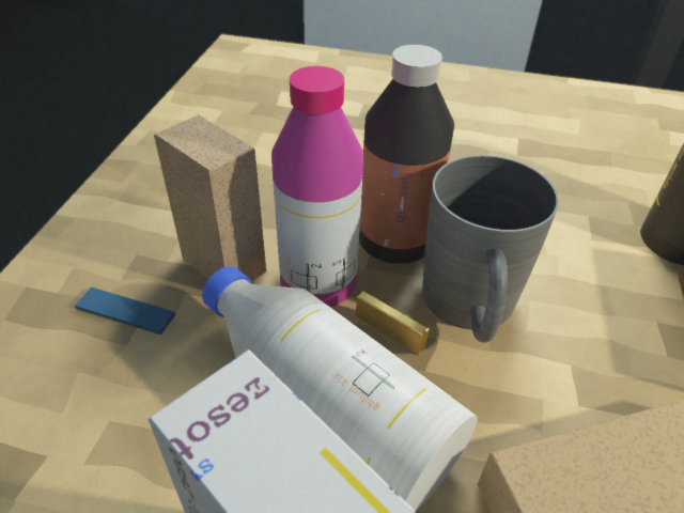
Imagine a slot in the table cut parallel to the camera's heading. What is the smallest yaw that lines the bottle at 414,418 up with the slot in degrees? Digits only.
48
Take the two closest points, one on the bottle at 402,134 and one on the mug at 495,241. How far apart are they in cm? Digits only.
0.9
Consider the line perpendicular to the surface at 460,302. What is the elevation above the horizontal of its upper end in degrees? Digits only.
4
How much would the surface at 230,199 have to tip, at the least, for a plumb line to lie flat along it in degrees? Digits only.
0
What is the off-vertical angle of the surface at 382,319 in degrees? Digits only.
1
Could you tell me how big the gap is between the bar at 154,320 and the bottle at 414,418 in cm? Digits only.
3.3
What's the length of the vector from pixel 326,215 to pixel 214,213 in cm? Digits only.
7.0
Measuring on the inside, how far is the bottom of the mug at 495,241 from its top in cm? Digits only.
8.7
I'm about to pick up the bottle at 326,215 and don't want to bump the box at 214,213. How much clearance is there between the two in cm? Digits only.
1.1
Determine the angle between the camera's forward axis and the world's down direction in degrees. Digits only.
46
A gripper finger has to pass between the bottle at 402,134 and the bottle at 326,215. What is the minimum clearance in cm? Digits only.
1.9
